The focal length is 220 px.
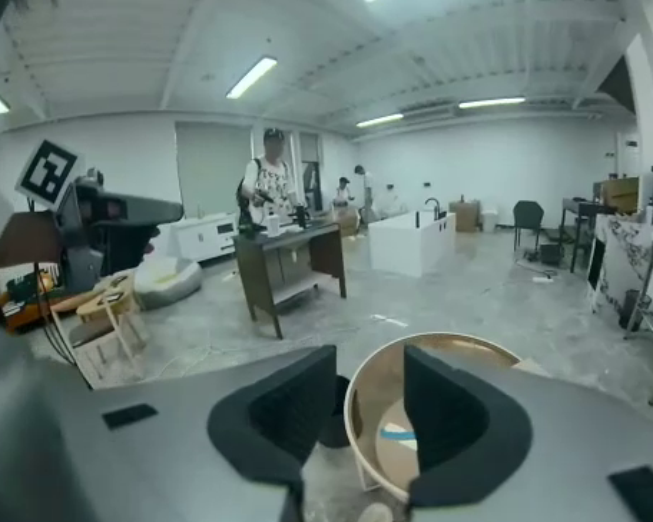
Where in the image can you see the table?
(357,432)

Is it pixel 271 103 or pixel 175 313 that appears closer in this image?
pixel 175 313

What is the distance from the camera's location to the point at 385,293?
198.0cm

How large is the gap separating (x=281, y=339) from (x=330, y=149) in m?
4.859

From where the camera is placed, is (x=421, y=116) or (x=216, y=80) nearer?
(x=216, y=80)

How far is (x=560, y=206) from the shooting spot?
104.50 inches

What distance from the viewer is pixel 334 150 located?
512.3cm

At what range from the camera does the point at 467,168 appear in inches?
149.53

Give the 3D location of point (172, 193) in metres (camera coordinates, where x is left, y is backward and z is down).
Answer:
(2.629, -3.275, -1.065)

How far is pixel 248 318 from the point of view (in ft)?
6.187

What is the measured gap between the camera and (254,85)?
107.32 inches

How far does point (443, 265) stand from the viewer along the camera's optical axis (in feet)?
7.930

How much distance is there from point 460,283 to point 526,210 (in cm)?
162.0

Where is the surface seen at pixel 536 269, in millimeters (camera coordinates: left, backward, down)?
(-2415, -1805, 151)

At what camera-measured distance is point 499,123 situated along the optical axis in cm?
300.3

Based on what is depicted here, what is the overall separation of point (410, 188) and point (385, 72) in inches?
115.28

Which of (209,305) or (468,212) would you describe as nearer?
(209,305)

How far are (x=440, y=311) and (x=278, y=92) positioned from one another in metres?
3.999
